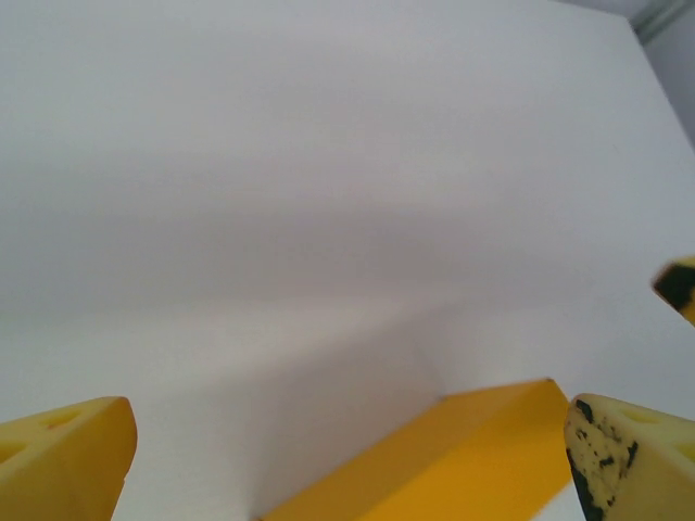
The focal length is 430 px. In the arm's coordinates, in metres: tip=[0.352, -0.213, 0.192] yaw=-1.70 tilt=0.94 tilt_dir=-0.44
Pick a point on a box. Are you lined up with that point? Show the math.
Box: pixel (456, 461)
Going straight down, the gripper lands at: (236, 436)
Gap right in the image ≈ 0.092 m
Gap up in the image ≈ -0.012 m
Image right, in the arm's axes = (cos(yaw), sin(yaw)) = (cos(-1.70), sin(-1.70)) = (-0.129, -0.992)
Image up, in the arm's axes = (-sin(yaw), cos(yaw)) = (0.992, -0.129)
Move = gap right * image right + gap up * image up = 0.092 * (-0.129, -0.992) + (-0.012) * (0.992, -0.129) = (-0.024, -0.090) m
New position = tip + move = (0.352, -0.213) + (-0.024, -0.090) = (0.328, -0.303) m
Length of the move = sqrt((-0.024)^2 + (-0.090)^2) = 0.093 m
Lined up (within 0.02 m)? 0.093 >= 0.02, so no
